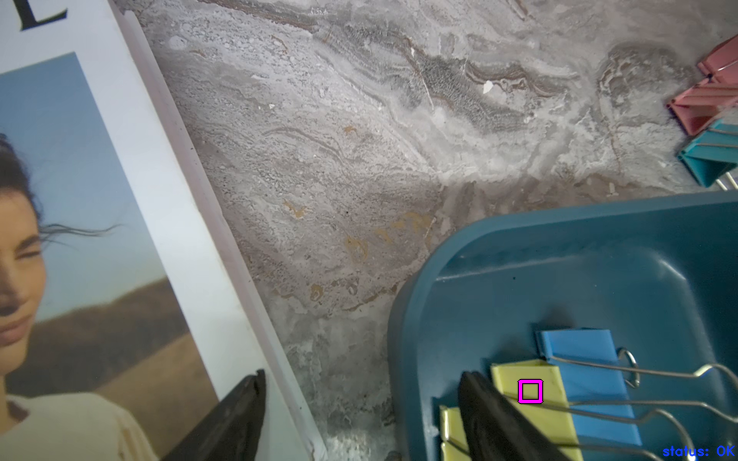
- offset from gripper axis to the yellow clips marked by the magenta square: 8.5 centimetres right, 4.1 centimetres down
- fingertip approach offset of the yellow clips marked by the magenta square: 2.1 centimetres
